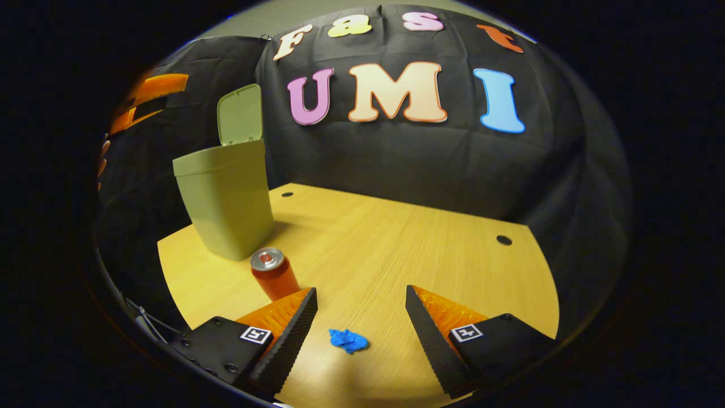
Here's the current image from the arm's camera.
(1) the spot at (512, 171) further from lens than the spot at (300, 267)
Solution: yes
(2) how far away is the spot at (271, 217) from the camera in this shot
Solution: around 47.8 cm
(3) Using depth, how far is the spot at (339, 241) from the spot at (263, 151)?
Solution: around 34.0 cm
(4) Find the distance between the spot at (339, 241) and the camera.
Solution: around 47.1 cm
